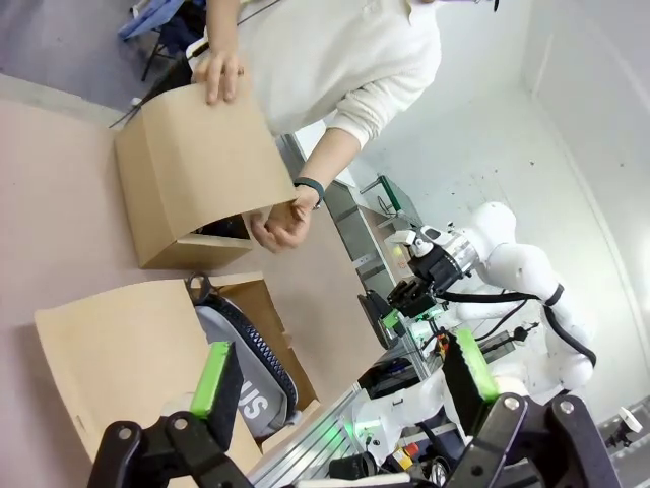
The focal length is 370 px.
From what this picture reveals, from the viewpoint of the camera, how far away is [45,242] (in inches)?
14.21

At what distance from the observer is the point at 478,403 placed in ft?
0.321

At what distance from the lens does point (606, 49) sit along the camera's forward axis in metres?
1.749

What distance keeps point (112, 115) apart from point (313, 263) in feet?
4.732

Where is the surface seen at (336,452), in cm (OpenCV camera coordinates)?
(3.3, 55.8, 90.6)

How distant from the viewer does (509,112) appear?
3.159 m

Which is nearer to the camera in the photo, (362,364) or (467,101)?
(362,364)

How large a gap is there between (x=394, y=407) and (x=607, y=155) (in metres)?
2.816

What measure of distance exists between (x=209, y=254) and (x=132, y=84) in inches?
76.25

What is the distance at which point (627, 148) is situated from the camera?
2.056 metres

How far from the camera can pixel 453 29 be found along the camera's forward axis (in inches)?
94.32

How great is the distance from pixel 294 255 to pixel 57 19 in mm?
2066

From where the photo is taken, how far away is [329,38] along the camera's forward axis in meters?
0.712

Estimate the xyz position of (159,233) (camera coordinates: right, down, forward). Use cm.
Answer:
(-22.4, -2.2, 46.8)

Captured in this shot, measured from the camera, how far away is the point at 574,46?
208.5 cm

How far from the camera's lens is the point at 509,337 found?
6.834 ft

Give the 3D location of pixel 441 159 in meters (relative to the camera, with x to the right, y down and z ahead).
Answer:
(1.148, -0.889, 3.436)

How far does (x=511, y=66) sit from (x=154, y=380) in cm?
374.0

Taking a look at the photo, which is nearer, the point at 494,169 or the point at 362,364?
the point at 362,364

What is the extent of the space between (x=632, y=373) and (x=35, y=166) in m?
3.935

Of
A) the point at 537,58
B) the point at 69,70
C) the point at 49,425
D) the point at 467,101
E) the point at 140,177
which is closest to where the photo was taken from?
the point at 49,425

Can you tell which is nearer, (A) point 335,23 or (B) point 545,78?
(A) point 335,23

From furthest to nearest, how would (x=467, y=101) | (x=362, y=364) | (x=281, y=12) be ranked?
1. (x=467, y=101)
2. (x=362, y=364)
3. (x=281, y=12)
